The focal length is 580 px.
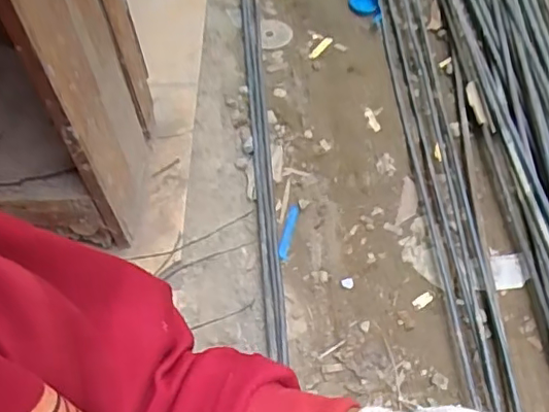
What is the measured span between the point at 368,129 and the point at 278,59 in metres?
0.230

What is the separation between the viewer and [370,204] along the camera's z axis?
2.906 feet

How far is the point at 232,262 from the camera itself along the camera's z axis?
2.689 ft

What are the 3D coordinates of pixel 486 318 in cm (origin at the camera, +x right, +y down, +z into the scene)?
(28.8, 15.4, 75.4)

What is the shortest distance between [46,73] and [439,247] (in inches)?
21.54

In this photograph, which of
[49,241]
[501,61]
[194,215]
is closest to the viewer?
[49,241]

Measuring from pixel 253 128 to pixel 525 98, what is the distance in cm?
44.6

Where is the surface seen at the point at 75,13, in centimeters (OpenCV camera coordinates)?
(-22.0, -20.8, 70.2)

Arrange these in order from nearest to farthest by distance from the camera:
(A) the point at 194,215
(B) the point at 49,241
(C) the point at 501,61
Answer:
(B) the point at 49,241 → (A) the point at 194,215 → (C) the point at 501,61

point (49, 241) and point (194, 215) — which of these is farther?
point (194, 215)

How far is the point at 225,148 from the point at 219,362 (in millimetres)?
651

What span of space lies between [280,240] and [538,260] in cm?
36.7

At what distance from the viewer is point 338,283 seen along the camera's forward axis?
2.643ft

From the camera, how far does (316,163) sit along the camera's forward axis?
94.7 centimetres

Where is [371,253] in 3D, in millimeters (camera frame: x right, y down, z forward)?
(142, 73, 836)

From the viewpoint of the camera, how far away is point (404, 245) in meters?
0.839

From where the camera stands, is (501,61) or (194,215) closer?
(194,215)

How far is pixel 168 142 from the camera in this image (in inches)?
36.88

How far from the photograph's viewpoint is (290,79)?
1.066 meters

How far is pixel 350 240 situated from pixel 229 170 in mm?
225

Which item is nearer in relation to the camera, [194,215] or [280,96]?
[194,215]

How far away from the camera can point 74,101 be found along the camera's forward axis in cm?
66.5

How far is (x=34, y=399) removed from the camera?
22.3cm
